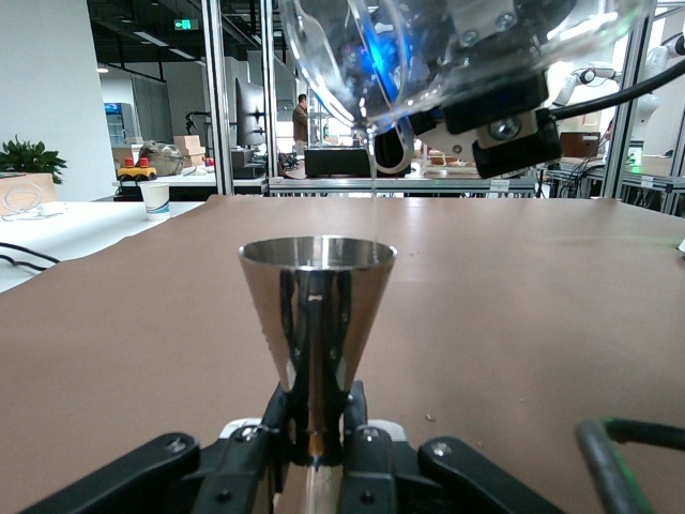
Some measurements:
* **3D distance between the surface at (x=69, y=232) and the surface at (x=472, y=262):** 81.6 cm
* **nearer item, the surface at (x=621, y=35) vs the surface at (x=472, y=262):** The surface at (x=621, y=35)
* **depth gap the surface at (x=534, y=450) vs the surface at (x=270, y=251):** 12.4 cm
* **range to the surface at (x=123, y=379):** 33.0 cm
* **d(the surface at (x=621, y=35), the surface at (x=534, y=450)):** 22.5 cm
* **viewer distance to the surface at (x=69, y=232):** 87.0 cm
